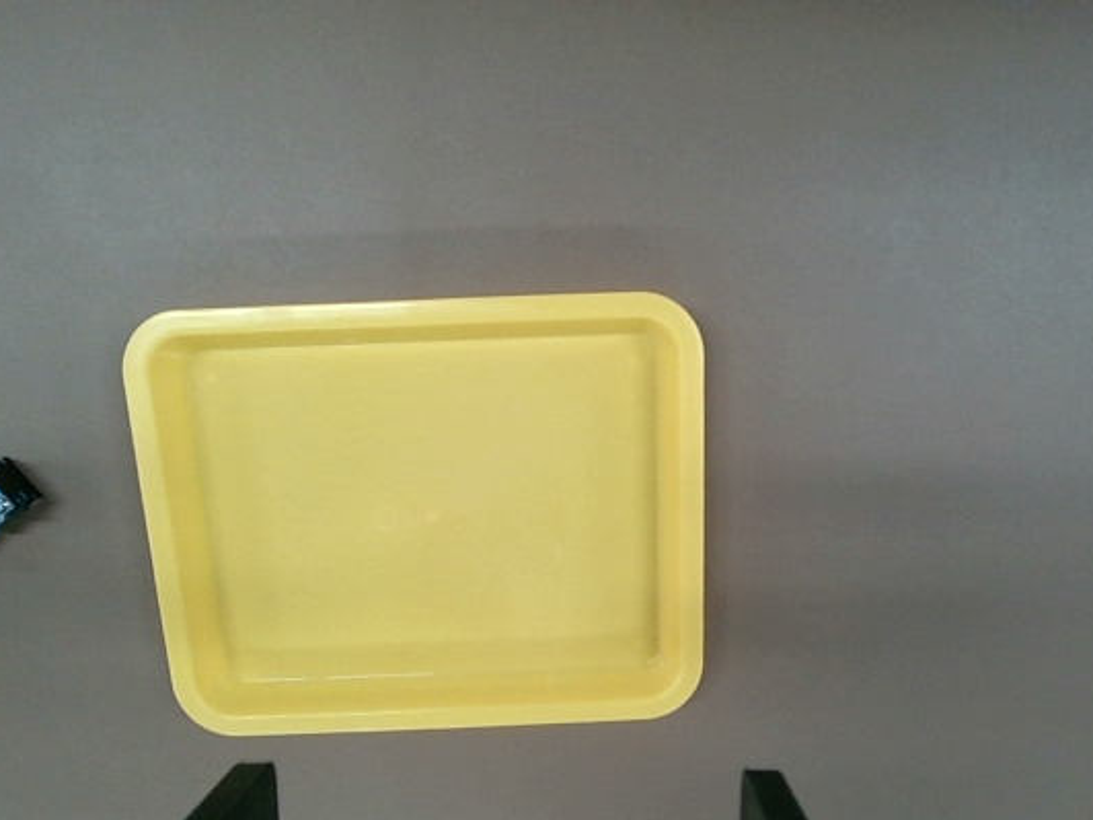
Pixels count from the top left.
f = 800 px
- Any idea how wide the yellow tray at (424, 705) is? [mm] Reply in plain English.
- The physical width of the yellow tray at (424, 705) comes out to 334 mm.
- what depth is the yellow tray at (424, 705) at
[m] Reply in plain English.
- The yellow tray at (424, 705) appears at a camera distance of 0.514 m.
